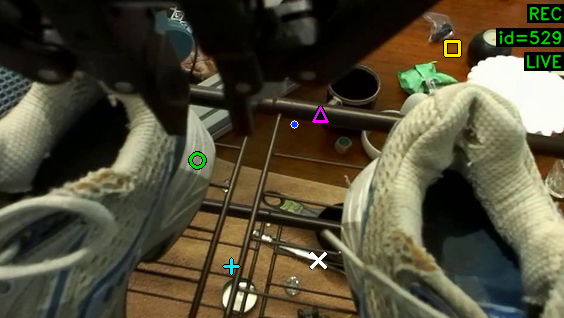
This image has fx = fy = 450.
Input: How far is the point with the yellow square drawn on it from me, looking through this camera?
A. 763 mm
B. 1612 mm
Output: A.
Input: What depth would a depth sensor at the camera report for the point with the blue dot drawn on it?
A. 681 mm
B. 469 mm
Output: A.
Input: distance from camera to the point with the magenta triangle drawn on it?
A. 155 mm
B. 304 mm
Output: B.
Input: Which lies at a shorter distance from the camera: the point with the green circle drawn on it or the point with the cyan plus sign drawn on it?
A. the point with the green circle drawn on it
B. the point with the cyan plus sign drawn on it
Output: A.
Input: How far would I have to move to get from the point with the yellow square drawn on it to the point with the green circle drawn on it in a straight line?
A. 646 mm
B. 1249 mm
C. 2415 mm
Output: A.
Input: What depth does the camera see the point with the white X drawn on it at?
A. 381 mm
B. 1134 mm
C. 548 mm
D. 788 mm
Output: C.
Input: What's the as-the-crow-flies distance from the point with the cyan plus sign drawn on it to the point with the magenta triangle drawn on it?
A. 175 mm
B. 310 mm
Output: B.
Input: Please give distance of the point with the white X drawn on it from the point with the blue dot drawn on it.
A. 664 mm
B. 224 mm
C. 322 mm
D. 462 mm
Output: B.
